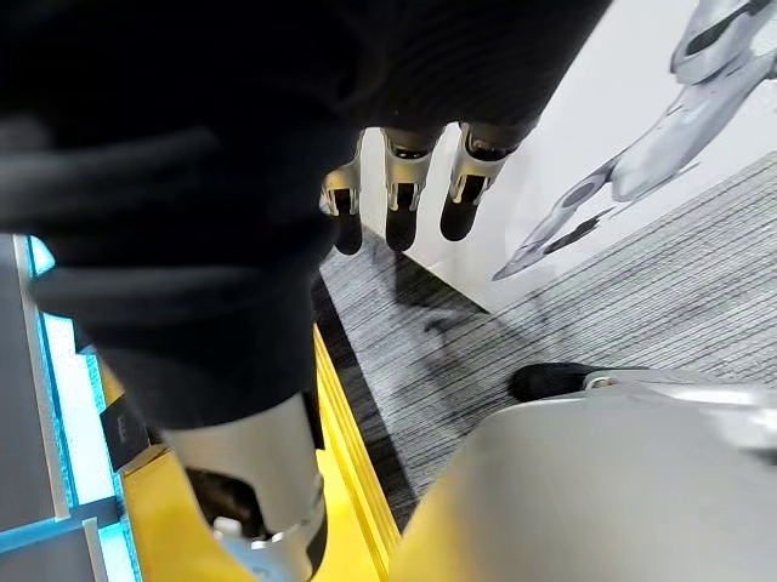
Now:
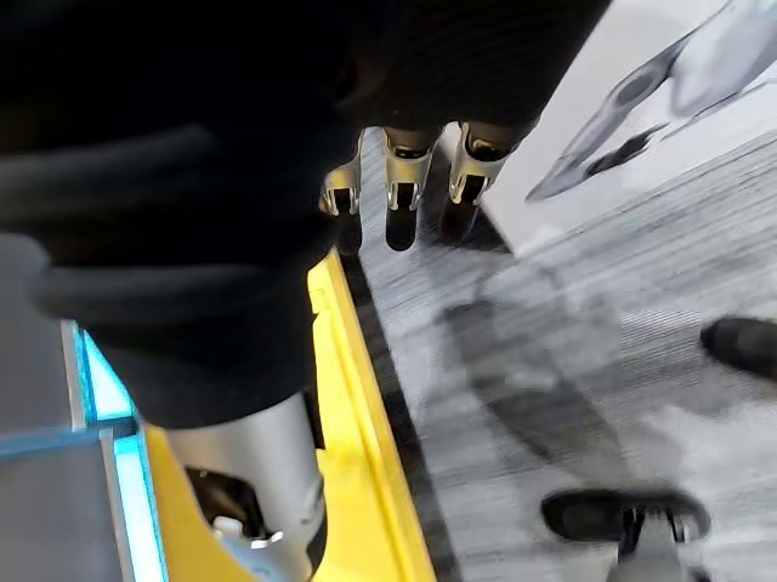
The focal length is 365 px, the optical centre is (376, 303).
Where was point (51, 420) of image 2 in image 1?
[33, 516]
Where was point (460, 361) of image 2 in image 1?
[448, 420]
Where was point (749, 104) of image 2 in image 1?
[686, 178]
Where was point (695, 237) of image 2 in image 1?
[652, 291]
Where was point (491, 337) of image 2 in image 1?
[474, 394]
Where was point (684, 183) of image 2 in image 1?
[635, 242]
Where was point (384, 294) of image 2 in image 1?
[365, 355]
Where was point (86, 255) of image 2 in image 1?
on the gripper
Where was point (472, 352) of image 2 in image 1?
[458, 410]
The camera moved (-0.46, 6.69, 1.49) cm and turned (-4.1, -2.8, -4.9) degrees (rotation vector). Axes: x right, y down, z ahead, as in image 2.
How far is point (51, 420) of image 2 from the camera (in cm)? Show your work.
In image 1: (33, 516)
Lens distortion: small
Without the rotation = (33, 516) rotated by (4.1, 2.8, 4.9) degrees = (62, 448)
Disparity in y = 448 − 420 = 28 px
Pixels from centre = 448 − 303 = 145 px
Depth = (focal length × move down − pixels from centre × move ahead) / disparity = (365 × 6.69 − 145 × 1.49) / 28 = (2441.85 − 216.05) / 28 = 2225.8 / 28 = 79.5 cm
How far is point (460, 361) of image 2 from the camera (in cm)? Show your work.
In image 1: (448, 420)
Lens distortion: small
Without the rotation = (448, 420) rotated by (4.1, 2.8, 4.9) degrees = (456, 399)
Disparity in y = 399 − 361 = 38 px
Pixels from centre = 399 − 303 = 96 px
Depth = (focal length × move down − pixels from centre × move ahead) / disparity = (365 × 6.69 − 96 × 1.49) / 38 = (2441.85 − 143.04) / 38 = 2298.81 / 38 = 60.5 cm
